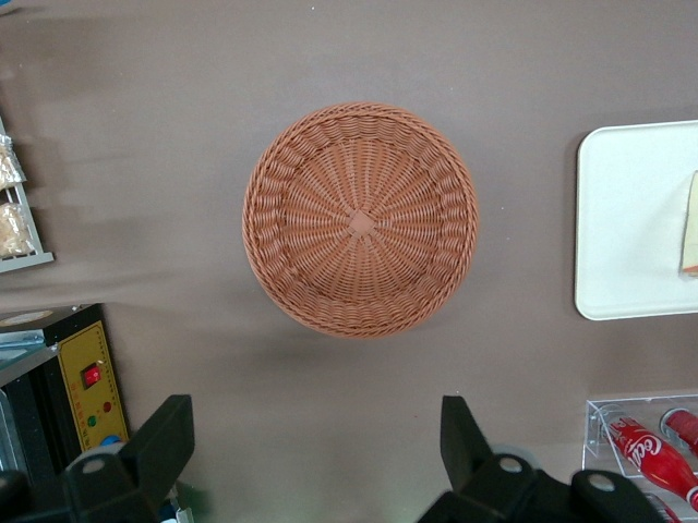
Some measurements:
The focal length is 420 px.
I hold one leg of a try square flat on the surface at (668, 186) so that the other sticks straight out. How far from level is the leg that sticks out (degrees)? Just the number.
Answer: 90
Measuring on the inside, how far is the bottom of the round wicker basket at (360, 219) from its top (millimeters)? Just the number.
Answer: 48
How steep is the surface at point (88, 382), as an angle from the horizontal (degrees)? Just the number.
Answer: 89
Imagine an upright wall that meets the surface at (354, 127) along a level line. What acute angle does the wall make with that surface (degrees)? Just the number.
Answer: 33
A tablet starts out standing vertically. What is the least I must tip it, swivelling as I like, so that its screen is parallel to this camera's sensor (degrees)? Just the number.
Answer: 80
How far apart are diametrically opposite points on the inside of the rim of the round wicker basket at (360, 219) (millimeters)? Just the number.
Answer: 274
